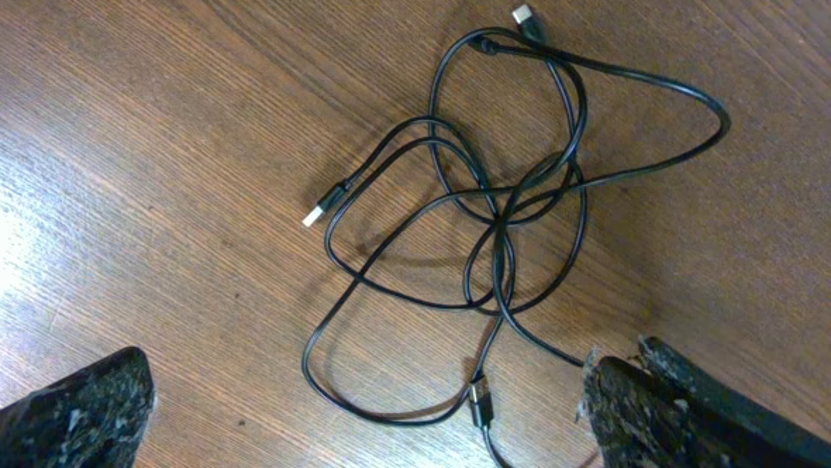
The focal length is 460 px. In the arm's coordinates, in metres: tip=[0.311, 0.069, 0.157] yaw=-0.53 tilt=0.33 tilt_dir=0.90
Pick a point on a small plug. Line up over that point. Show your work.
Small plug: pixel (334, 193)
Spot straight below the gripper: (364, 237)
Error right in the image ≈ -0.017 m
Error up in the image ≈ 0.025 m
Image right, in the arm's axes = (cos(yaw), sin(yaw)) = (cos(-0.53), sin(-0.53)) = (0.863, -0.506)
Image up, in the arm's axes = (-sin(yaw), cos(yaw)) = (0.506, 0.863)
Move = error right × image right + error up × image up = -0.017 × (0.863, -0.506) + 0.025 × (0.506, 0.863) = (-0.002, 0.030) m
Target = tip + move = (0.311, 0.069) + (-0.002, 0.030) = (0.309, 0.099) m
Distance to move = √((-0.002)² + 0.030²) = 0.030 m
Lined up to begin with (within 0.02 m)? 0.030 ≥ 0.02, so no
